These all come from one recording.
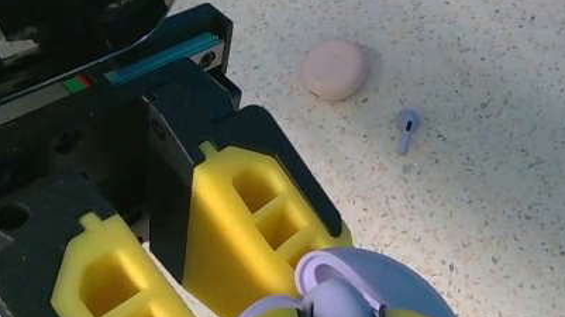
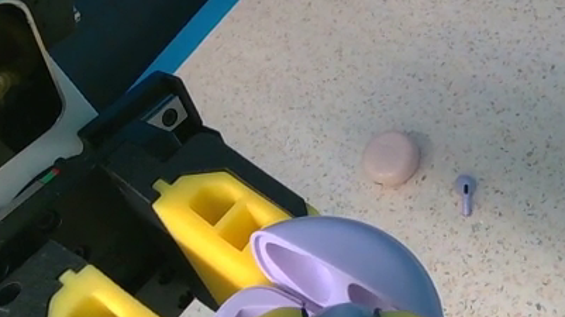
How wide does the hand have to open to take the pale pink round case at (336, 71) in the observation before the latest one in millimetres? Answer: 51 mm
